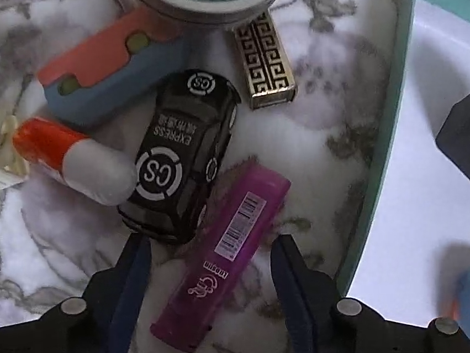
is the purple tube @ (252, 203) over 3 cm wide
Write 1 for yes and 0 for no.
0
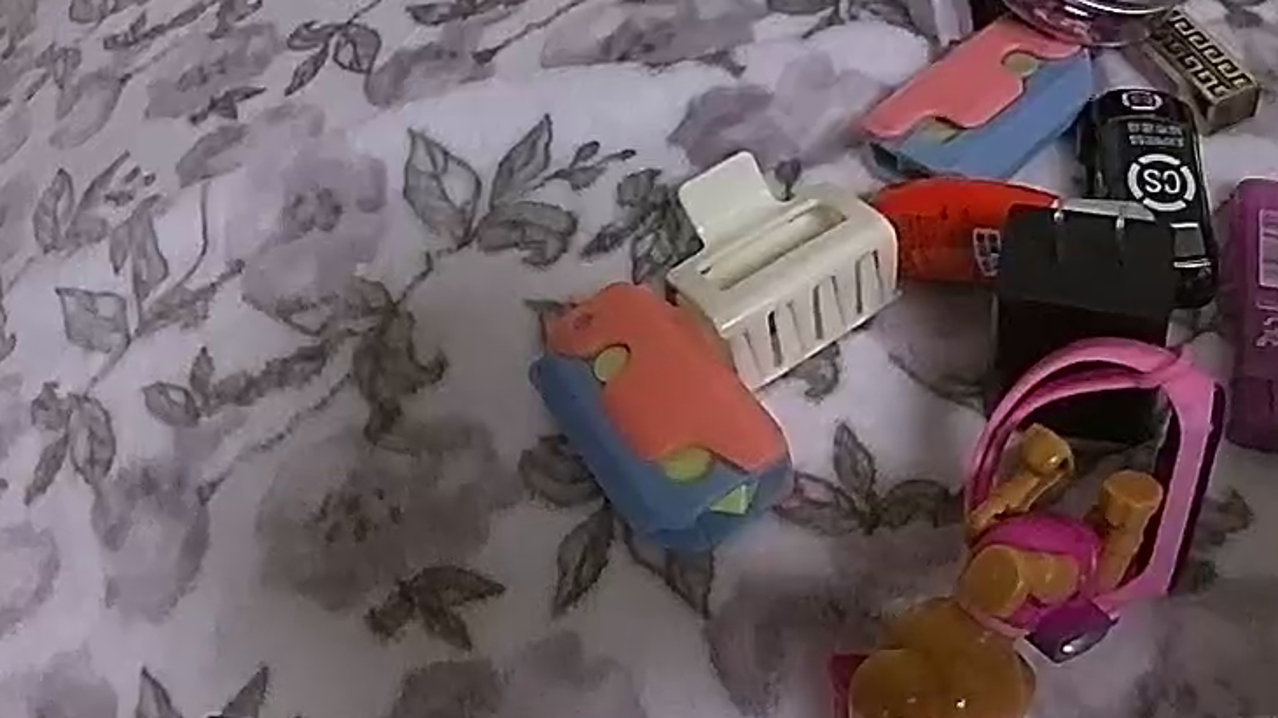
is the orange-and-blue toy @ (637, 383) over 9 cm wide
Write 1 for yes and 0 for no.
0
